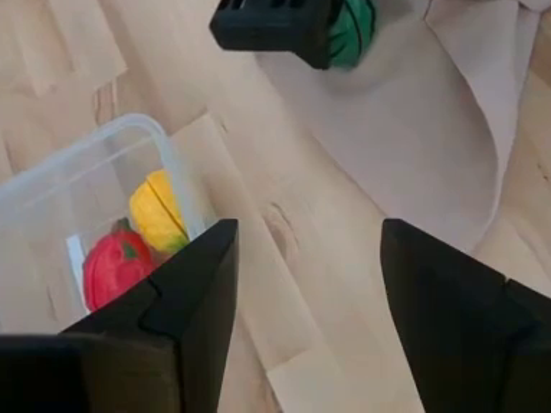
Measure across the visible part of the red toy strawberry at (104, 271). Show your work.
Real span ≈ 4.9 cm
Edges: (83, 288), (143, 241)
Span in pixels = √((143 − 83)² + (288 − 241)²) = 76 px
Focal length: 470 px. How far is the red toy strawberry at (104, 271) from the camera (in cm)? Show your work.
Depth = focal length × real span / span in pixels = 470 × 4.9 / 76 = 30.3 cm
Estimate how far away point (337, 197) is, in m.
0.33
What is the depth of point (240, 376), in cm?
31.5
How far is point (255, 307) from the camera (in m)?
0.32
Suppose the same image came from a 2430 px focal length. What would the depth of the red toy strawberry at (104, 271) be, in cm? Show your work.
Depth = focal length × real span / span in pixels = 2430 × 4.9 / 76 = 156.7 cm
